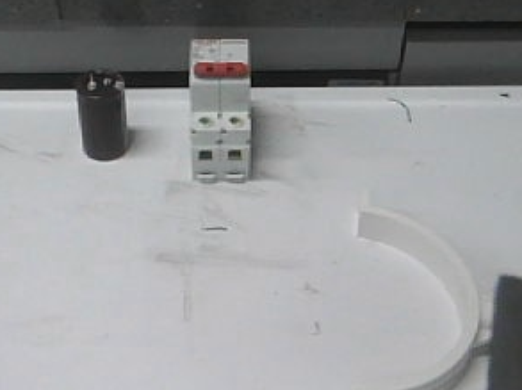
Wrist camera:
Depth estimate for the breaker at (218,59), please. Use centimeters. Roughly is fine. 51 cm from the camera.
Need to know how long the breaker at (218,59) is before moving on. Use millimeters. My estimate is 84 mm.
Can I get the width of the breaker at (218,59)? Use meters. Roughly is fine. It's about 0.03 m across.
